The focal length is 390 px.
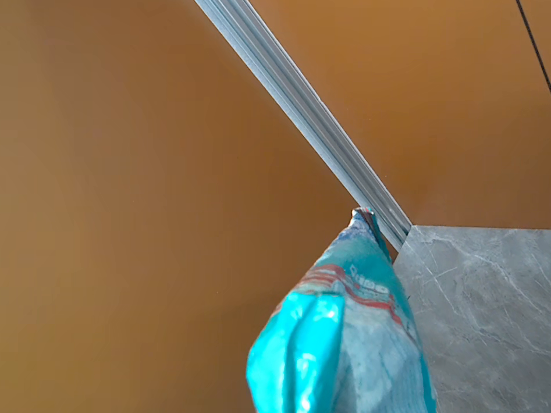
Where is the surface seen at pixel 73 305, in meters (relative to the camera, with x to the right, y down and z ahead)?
(-0.246, 0.116, 0.495)

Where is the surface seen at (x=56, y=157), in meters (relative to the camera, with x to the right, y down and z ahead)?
(-0.259, -0.052, 0.492)

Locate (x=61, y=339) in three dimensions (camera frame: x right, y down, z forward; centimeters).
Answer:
(-25.8, 15.3, 48.8)

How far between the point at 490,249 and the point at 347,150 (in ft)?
0.939

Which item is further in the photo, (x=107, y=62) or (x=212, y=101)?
(x=212, y=101)

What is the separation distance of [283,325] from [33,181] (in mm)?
487

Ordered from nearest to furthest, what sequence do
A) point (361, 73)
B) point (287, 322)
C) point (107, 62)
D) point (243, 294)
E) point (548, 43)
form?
point (287, 322) < point (548, 43) < point (107, 62) < point (361, 73) < point (243, 294)

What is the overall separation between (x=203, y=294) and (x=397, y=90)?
38.9 centimetres

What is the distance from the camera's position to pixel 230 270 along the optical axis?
60.2 centimetres

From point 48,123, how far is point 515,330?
647 millimetres

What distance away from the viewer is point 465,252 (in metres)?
0.650

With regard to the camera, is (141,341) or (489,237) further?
(489,237)

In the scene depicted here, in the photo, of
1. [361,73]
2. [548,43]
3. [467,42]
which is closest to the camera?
[548,43]

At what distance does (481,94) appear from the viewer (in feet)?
1.547

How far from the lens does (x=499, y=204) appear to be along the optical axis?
0.592 m

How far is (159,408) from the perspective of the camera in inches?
21.38

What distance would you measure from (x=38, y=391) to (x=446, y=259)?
24.69 inches

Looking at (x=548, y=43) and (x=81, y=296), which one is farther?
(x=81, y=296)

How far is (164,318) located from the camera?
0.550 metres

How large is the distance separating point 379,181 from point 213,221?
327 millimetres

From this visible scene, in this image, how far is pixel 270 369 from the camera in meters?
0.079

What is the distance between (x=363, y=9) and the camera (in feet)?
1.587

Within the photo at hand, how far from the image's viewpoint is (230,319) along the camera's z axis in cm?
59.9
